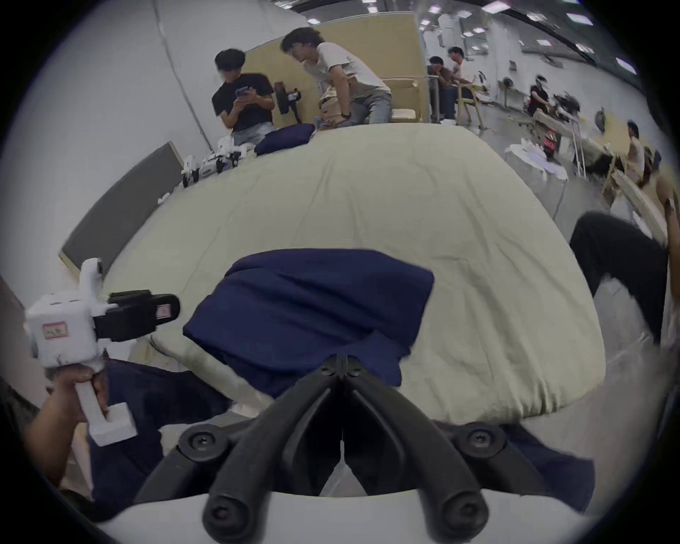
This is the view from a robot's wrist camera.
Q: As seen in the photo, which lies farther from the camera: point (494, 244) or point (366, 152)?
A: Point (366, 152)
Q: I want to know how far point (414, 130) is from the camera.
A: Approx. 27.9 in
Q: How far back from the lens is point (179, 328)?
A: Approx. 12.2 in
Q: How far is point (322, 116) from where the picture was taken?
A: Approx. 58.0 in
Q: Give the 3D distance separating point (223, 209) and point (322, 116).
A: Approx. 60.2 in
